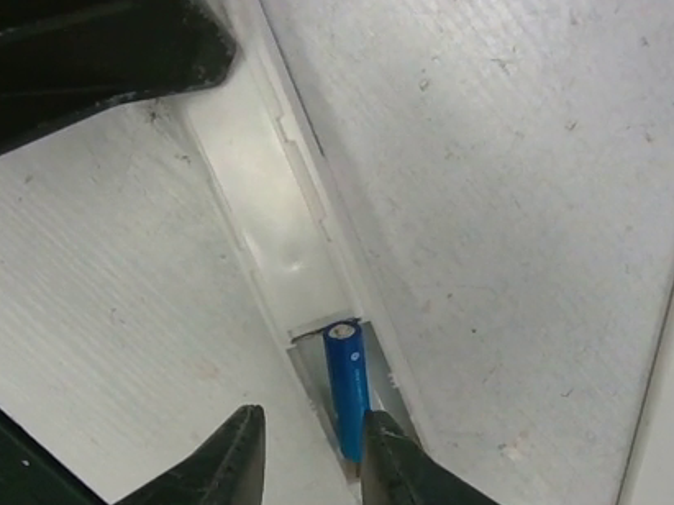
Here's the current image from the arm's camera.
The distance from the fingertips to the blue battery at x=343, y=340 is 0.027m.
